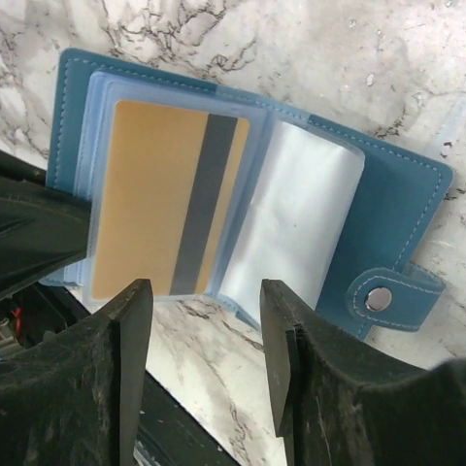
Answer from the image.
Operator: how far sideways is the card holder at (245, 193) from the tool tip
Robot: 0.6 in right.
Operator: Hey, is the hand aimed at the gold credit card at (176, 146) to within about 0.6 in?
A) Yes
B) No
Robot: B) No
Operator: Distance from the jaw tips to the gold credit card along the approach axis?
A) 1.8 in
B) 0.3 in
C) 1.0 in
D) 0.5 in
Robot: A) 1.8 in
